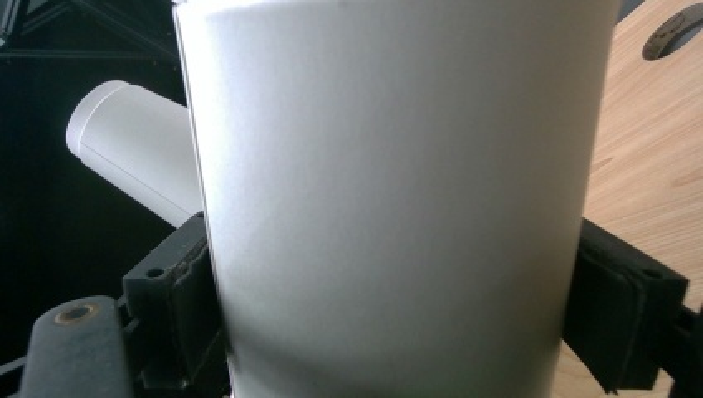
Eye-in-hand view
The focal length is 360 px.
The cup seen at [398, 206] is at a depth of 5.2 centimeters.
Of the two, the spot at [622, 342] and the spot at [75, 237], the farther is the spot at [75, 237].
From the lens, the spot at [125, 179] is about 21.4 centimeters away.
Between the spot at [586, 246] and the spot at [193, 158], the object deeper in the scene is the spot at [193, 158].
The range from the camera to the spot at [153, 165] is 20.9 centimeters.
